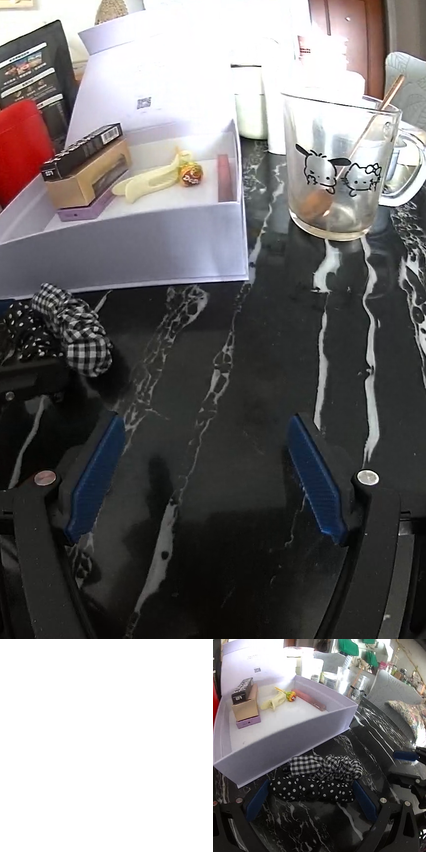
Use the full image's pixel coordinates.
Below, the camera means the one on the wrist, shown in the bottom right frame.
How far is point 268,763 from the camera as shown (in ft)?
0.35

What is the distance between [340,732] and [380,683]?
21.34 inches

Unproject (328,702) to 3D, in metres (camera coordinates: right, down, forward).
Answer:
(0.021, -0.097, 0.212)

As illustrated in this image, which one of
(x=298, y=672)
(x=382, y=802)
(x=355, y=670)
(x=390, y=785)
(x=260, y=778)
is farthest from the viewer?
(x=355, y=670)

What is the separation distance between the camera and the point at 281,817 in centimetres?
8.4

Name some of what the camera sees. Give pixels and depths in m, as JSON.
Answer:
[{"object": "lollipop", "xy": [291, 695], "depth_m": 0.213}, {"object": "pink tube", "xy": [310, 700], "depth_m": 0.235}, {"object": "black marble table", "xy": [310, 822], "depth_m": 0.088}, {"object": "open white box", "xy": [278, 740], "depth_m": 0.093}, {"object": "yellow hair clip", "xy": [273, 702], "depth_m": 0.182}, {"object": "black polka-dot scrunchie", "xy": [310, 791], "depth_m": 0.092}]

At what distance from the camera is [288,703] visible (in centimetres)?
22.0

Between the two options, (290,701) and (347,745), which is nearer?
(347,745)

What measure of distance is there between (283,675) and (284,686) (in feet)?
0.13

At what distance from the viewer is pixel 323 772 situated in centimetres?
11.2

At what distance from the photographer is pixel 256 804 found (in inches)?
2.54

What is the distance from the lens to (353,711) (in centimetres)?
16.3

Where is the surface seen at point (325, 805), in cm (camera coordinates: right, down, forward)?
(0.8, 7.0, 10.4)

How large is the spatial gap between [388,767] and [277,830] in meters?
0.21

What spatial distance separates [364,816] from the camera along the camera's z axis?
9.9cm

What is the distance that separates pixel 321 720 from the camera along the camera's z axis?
12.1 cm

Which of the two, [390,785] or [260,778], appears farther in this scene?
[390,785]

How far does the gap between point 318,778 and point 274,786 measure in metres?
0.05
